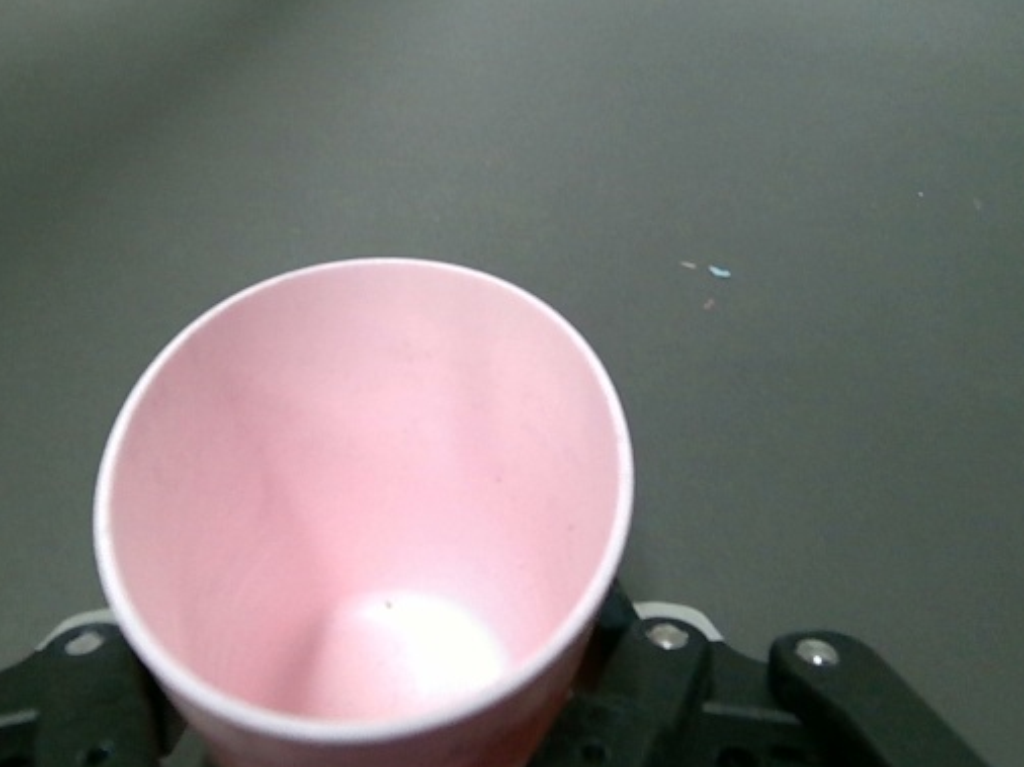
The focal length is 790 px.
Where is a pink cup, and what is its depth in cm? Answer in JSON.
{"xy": [365, 504], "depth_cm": 15.7}
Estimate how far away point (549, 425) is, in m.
0.129
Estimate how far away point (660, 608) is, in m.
0.145
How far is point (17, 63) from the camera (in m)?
0.370
